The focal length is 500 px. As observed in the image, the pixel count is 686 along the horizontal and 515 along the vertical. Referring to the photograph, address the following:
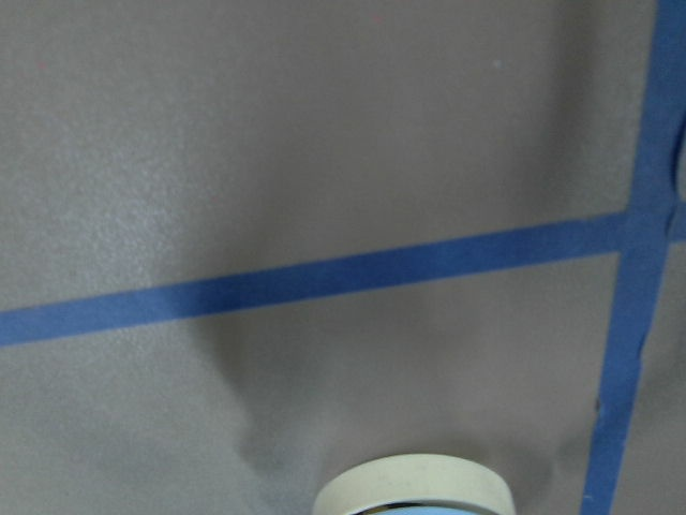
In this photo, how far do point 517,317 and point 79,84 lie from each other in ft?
0.381

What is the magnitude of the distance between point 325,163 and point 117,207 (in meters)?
0.049

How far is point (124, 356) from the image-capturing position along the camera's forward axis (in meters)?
0.141

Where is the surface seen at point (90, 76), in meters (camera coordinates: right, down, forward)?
(-0.049, -0.036, 0.097)

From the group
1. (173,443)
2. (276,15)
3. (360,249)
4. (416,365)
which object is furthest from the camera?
(173,443)

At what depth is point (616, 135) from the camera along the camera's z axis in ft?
0.342

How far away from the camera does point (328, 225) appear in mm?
116

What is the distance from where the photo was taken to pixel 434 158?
106mm

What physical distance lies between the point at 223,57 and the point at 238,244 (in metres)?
0.042

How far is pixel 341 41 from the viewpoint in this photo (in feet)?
0.301

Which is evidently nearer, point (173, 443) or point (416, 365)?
point (416, 365)

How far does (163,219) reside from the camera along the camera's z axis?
11.5cm

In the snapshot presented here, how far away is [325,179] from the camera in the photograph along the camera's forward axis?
0.355 ft

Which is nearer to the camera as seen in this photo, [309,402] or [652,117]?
[652,117]

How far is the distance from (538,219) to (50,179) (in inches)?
4.34

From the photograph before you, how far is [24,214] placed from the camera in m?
0.114

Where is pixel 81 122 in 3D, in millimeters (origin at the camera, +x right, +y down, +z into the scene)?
(-53, -28, 102)

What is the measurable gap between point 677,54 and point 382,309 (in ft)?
0.275

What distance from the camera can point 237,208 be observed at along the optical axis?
4.45 inches

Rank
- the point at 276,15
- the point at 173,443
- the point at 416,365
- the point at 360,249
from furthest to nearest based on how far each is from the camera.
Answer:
1. the point at 173,443
2. the point at 416,365
3. the point at 360,249
4. the point at 276,15

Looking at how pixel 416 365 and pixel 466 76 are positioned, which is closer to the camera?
pixel 466 76

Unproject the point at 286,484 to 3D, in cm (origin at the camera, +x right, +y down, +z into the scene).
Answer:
(-2.0, 8.1, 17.8)

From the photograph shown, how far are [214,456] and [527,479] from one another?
4.34 inches
